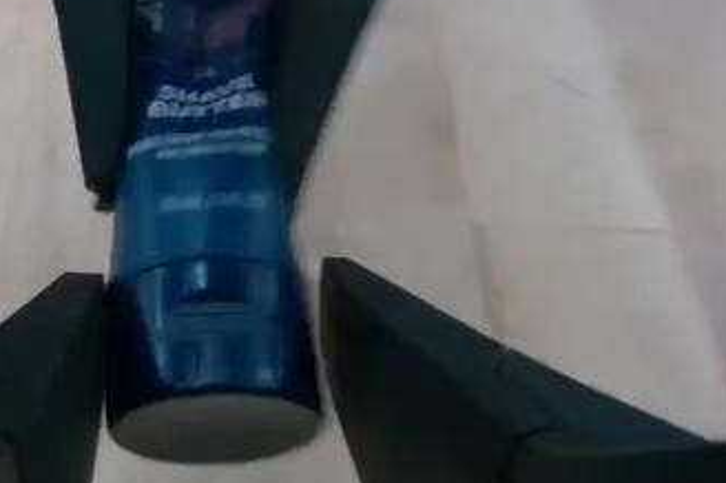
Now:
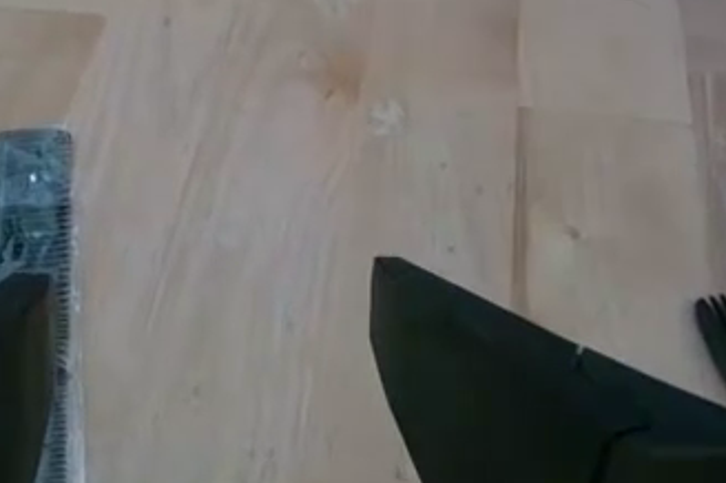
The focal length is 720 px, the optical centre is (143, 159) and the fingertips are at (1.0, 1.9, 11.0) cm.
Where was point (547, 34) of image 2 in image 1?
[491, 135]
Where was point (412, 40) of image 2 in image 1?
[345, 151]
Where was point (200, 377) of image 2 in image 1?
out of view
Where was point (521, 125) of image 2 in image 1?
[480, 246]
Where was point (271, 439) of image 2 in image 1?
out of view
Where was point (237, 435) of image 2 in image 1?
out of view
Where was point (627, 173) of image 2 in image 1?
[610, 295]
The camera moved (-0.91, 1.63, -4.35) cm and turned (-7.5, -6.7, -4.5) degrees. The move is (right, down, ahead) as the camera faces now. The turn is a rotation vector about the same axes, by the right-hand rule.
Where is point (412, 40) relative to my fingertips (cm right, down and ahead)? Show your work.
Match in image 1: (345, 151)
Lens distortion: small
Corrected for the turn = (345, 151) rotated by (7.5, 6.7, 4.5) degrees = (445, 74)
Shift in y = 74 - 40 = 34 px
Pixels from centre = 74 - 159 = -85 px
Depth = (focal length · move down - pixels from centre · move ahead) / shift = (720 · 1.63 - (-85) · (-4.35)) / 34 = (1173.6 - 369.75) / 34 = 803.85 / 34 = 23.6 cm
Right of the camera = (x - centre x) · depth / focal length = (412 - 143) · 23.6 / 720 = 8.8 cm
Down from the camera = (y - centre y) · depth / focal length = (40 - 159) · 23.6 / 720 = -3.9 cm
Offset = (right, down, depth) - fingertips = (8.8, -3.9, 23.6) - (1.0, 1.9, 11.0) = (7.8, -5.8, 12.6) cm
Between the fingers? no
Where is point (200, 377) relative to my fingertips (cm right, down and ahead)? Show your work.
Match in image 1: out of view, so can't triangulate
Depth by eye ≈ 18.7 cm
Right of the camera = (x - centre x) · depth / focal length = (200 - 143) · 18.7 / 720 = 1.5 cm
Down from the camera = (y - centre y) · depth / focal length = (377 - 159) · 18.7 / 720 = 5.7 cm
Offset = (right, down, depth) - fingertips = (1.5, 5.7, 18.7) - (1.0, 1.9, 11.0) = (0.5, 3.8, 7.7) cm
Between the fingers? no
